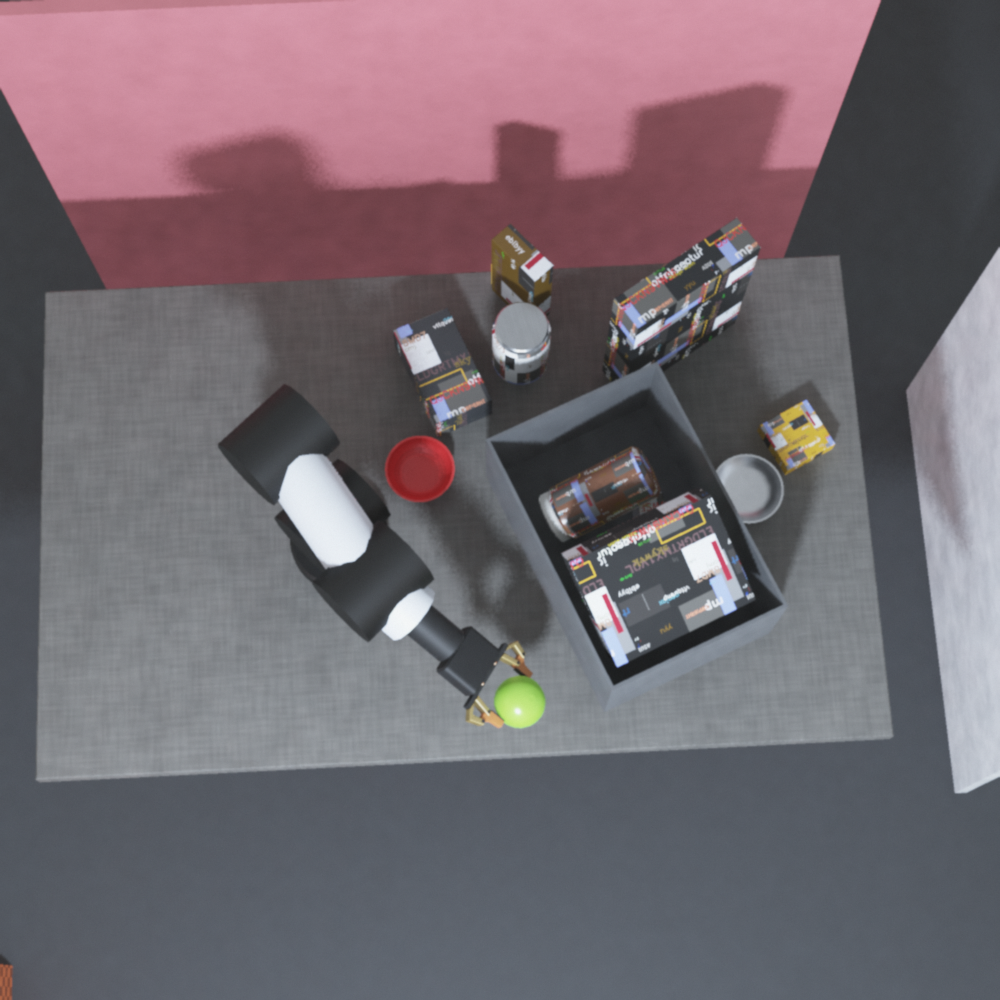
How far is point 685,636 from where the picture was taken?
2539mm

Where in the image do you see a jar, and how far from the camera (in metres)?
(521, 343), 2.522 metres

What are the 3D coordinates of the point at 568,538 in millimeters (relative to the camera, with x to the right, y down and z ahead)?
(94, 53, 2489)

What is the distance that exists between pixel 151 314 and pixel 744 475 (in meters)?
0.902

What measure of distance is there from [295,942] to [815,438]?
1254 millimetres

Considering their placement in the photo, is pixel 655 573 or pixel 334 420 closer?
pixel 655 573

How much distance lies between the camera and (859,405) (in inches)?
131.64

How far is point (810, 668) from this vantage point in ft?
8.300

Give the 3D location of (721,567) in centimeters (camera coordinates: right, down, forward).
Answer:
(29.1, 8.9, 237.5)

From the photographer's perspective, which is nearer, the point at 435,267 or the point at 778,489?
the point at 778,489

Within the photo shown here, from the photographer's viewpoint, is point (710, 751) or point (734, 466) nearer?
point (734, 466)

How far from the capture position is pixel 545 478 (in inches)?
102.47

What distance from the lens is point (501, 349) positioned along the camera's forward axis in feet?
8.331

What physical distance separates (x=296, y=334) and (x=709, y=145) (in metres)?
0.706

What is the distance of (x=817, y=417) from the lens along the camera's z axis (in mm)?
2604

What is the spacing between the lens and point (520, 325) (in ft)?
8.299

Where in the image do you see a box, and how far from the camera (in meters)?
[658,576], 2.364 meters

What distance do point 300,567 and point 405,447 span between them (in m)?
0.232

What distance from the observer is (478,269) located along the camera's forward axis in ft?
10.527
